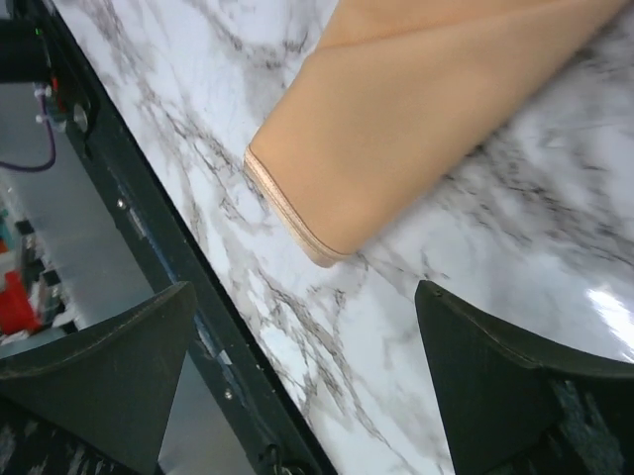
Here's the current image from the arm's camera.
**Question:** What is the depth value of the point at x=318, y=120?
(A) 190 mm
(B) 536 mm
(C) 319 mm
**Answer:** A

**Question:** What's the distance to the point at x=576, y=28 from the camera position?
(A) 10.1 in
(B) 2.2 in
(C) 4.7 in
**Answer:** C

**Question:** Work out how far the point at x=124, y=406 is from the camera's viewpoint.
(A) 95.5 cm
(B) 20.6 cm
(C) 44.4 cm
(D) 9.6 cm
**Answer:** D

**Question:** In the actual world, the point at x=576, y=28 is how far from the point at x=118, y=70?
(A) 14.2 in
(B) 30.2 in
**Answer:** A

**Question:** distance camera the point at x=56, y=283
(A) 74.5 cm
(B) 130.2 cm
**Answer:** A

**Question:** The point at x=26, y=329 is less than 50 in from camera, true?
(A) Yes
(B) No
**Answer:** A

